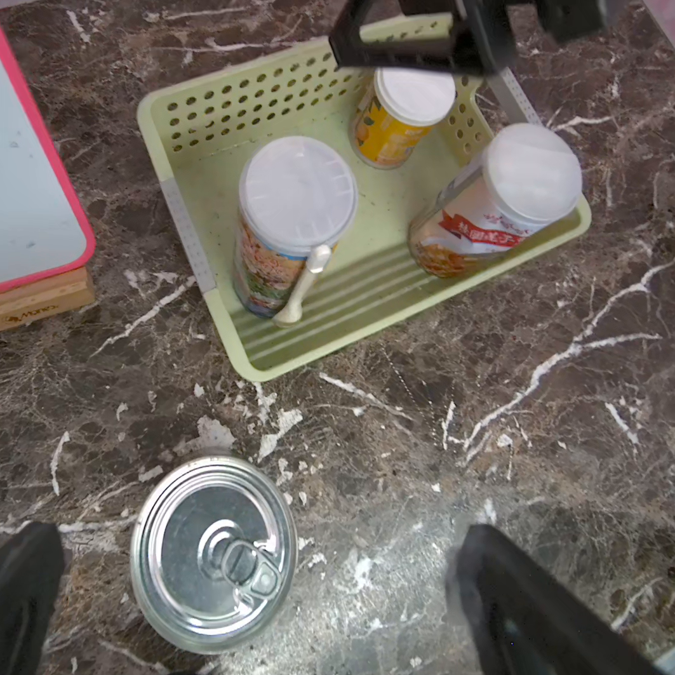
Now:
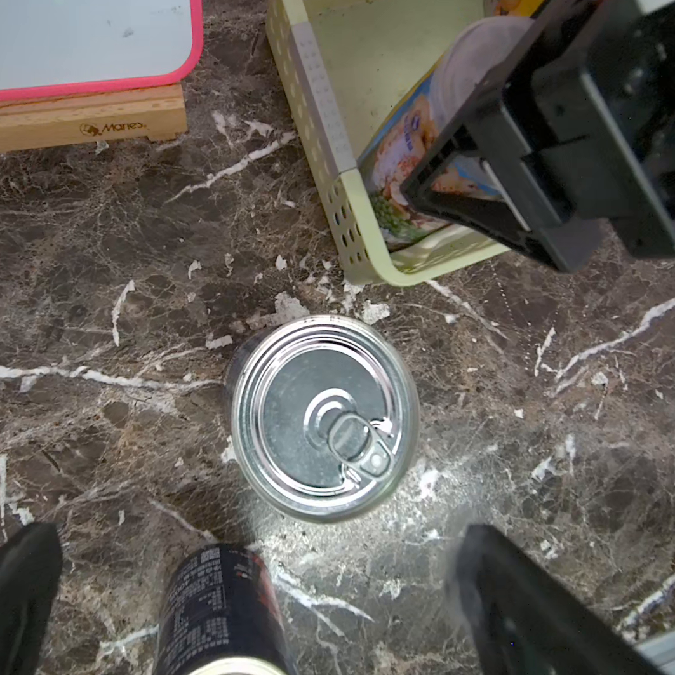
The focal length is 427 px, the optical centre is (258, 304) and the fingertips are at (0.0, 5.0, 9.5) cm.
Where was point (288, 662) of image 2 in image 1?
out of view
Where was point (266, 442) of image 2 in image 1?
[165, 582]
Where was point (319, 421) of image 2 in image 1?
[211, 553]
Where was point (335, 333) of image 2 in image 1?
[216, 471]
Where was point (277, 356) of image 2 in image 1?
[168, 501]
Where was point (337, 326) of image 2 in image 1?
[217, 465]
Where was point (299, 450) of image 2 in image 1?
[196, 584]
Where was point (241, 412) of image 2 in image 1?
[140, 558]
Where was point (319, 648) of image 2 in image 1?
out of view
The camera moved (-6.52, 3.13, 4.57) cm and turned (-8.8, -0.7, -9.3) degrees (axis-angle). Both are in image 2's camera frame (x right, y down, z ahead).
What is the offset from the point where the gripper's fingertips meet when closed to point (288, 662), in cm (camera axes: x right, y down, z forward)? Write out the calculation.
In image 1: out of view, so can't triangulate
Depth ≈ 19.5 cm
Right of the camera ≈ 1.4 cm
Down from the camera ≈ 15.4 cm
From the fingertips = (right, down, depth) - fingertips = (1.4, 15.4, 19.5) - (0.0, 5.0, 9.5) = (1.4, 10.4, 10.0) cm
If I closed now, would that point be between the fingertips? no
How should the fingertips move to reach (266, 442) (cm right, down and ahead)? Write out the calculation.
In image 1: (165, 582)
Lens distortion: small
Corrected for the turn = (165, 582) rotated by (8.8, 0.7, 9.3) degrees = (142, 480)
Disparity in x = 142 - 266 = -124 px
Pixels from centre = 142 - 258 = -116 px
Depth = (focal length * move right - pixels from centre * move ahead) / disparity = (427 * (-6.52) - (-116) * 4.57) / (-124) = (-2784.04 - (-530.12)) / (-124) = -2253.92 / (-124) = 18.2 cm
Right of the camera ≈ 0.3 cm
Down from the camera ≈ 5.5 cm
From the fingertips = (right, down, depth) - fingertips = (0.3, 5.5, 18.2) - (0.0, 5.0, 9.5) = (0.3, 0.5, 8.7) cm
If I closed now, would that point be between the fingertips? no
